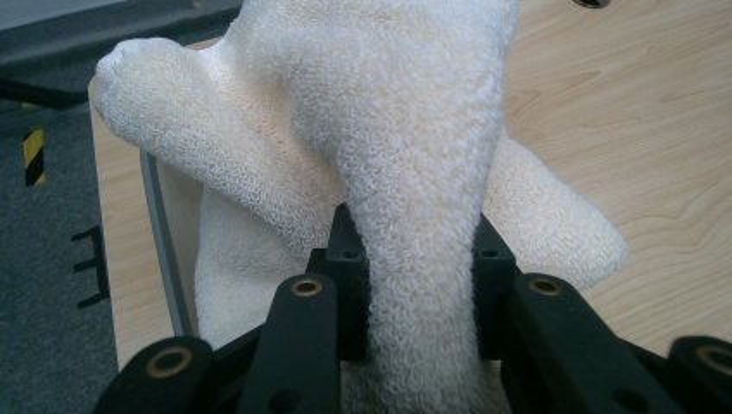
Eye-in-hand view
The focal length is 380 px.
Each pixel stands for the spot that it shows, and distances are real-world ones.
The segment joining pixel [337, 278] and pixel [536, 54] has a length of forty centimetres.
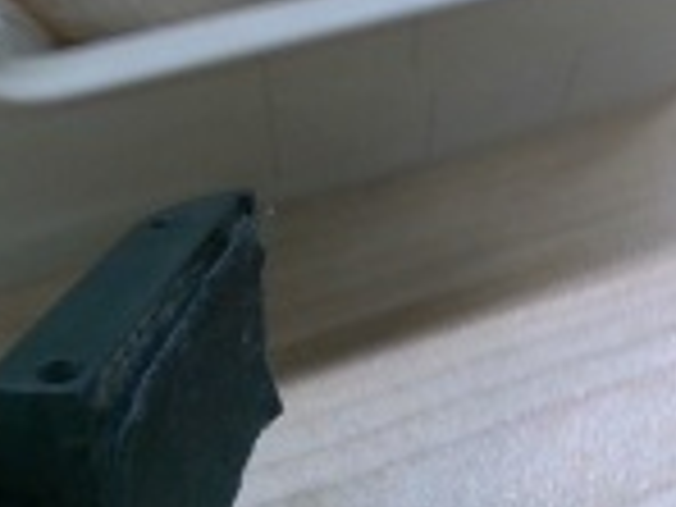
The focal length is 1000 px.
The segment joining pixel [513, 290] and pixel [2, 47] has a length of eight centimetres.
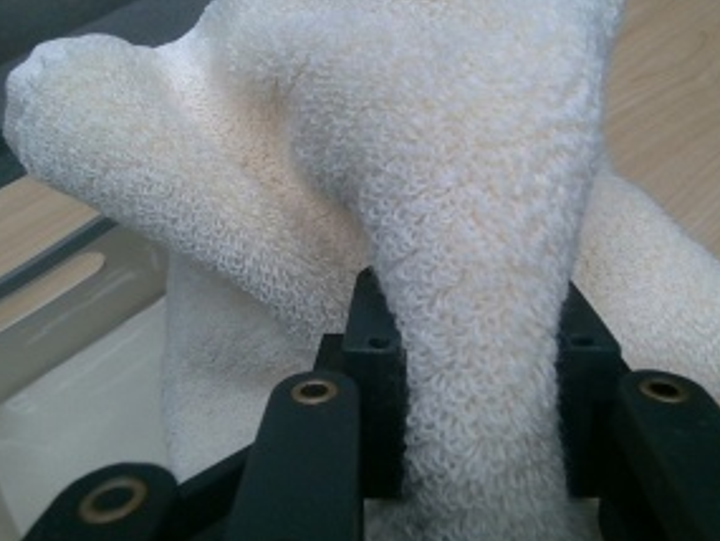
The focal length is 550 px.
The segment joining pixel [382, 183] and pixel [375, 451] has a length of four centimetres.
